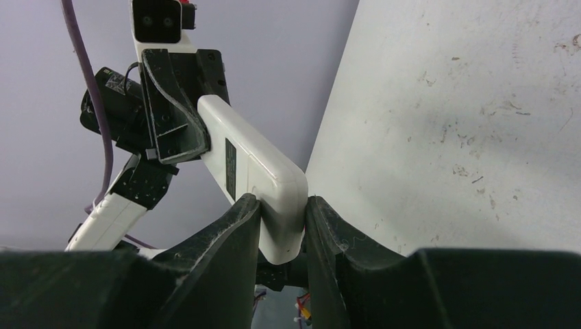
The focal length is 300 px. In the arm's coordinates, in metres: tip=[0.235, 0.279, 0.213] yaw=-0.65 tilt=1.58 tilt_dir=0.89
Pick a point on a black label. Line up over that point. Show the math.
Black label: pixel (231, 150)
Spot straight below the gripper: (569, 260)
Gap right in the image ≈ -0.011 m
Gap up in the image ≈ 0.036 m
Image right, in the arm's axes = (cos(yaw), sin(yaw)) = (cos(-0.65), sin(-0.65)) = (0.796, -0.605)
Image up, in the arm's axes = (-sin(yaw), cos(yaw)) = (0.605, 0.796)
Move = gap right × image right + gap up × image up = -0.011 × (0.796, -0.605) + 0.036 × (0.605, 0.796) = (0.013, 0.035) m
Goal = tip + move = (0.235, 0.279) + (0.013, 0.035) = (0.248, 0.314) m
Length of the move = √(0.013² + 0.035²) = 0.037 m
Lined up before moving (within 0.02 m)? 0.037 ≥ 0.02, so no
